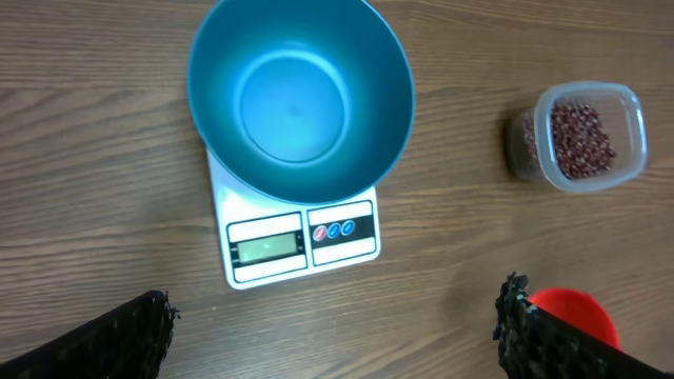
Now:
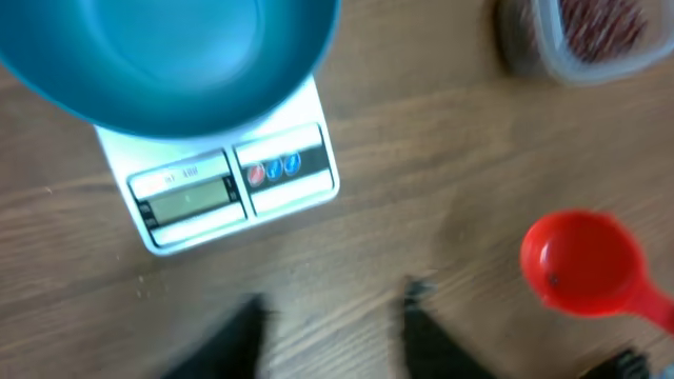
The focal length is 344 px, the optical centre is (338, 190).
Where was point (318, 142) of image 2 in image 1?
[369, 215]
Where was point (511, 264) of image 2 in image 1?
hidden
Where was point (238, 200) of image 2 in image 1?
[303, 252]
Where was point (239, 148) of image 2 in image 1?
[311, 212]
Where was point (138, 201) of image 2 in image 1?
[231, 244]
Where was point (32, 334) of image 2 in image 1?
hidden
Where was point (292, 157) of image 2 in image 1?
[348, 223]
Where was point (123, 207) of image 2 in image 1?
[218, 247]
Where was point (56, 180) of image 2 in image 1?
[170, 219]
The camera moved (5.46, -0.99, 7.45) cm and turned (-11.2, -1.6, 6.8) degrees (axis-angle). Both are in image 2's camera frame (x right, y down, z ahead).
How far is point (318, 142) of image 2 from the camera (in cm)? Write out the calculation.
Match in image 1: (369, 215)
Lens distortion: small
Without the rotation = (369, 215) rotated by (11.2, 1.6, -6.8) degrees = (378, 143)
Disparity in x = 378 − 318 = 60 px
Pixels from centre = 378 − 338 = 40 px
Depth = (focal length × move right − pixels from centre × move ahead) ÷ disparity = (344 × 5.46 − 40 × 7.45) ÷ 60 = (1878.24 − 298) ÷ 60 = 1580.24 ÷ 60 = 26.3 cm
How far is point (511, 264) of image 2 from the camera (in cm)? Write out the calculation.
Match in image 1: hidden, so can't triangulate
Depth ≈ 36.6 cm
